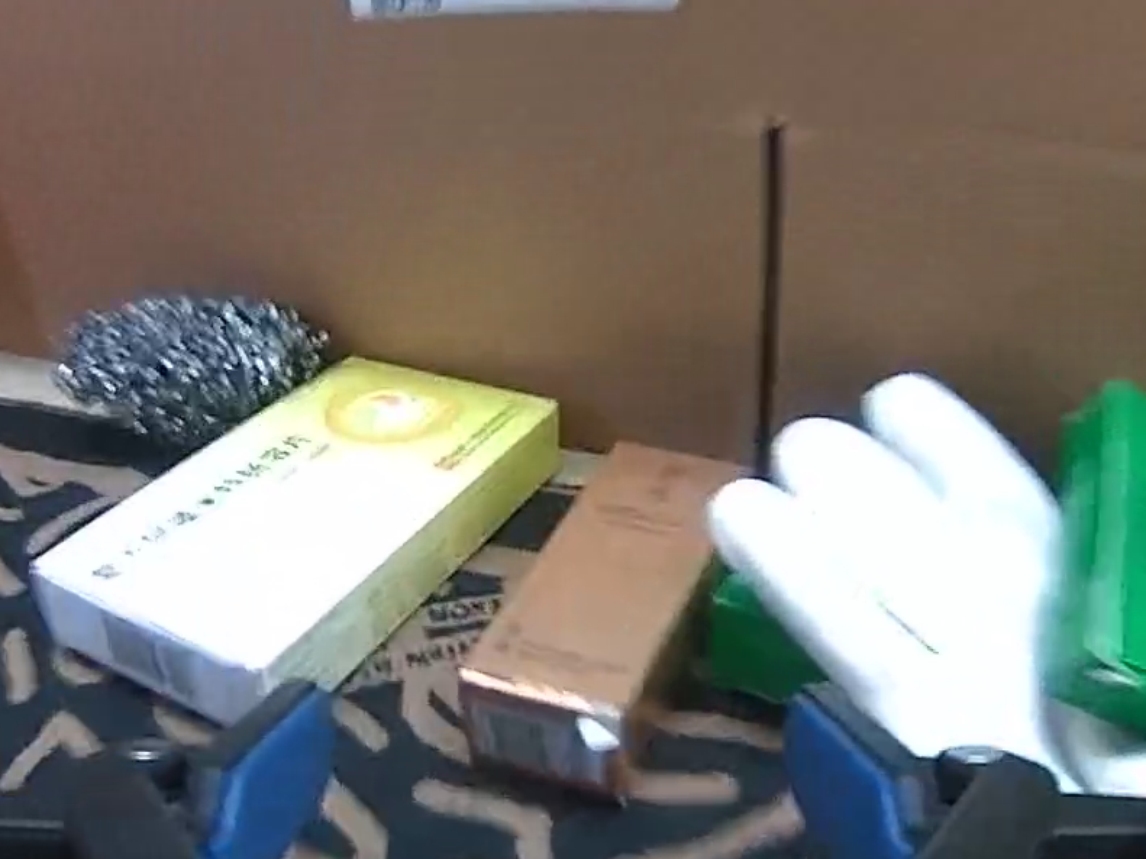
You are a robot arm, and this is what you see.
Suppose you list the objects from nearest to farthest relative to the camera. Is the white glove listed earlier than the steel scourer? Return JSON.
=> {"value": "yes"}
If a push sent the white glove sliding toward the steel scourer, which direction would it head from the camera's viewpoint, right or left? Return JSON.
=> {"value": "left"}
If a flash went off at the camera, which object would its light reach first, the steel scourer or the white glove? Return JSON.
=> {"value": "the white glove"}
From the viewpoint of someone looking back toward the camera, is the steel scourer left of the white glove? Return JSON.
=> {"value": "no"}
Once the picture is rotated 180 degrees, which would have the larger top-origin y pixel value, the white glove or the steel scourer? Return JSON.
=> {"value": "the steel scourer"}
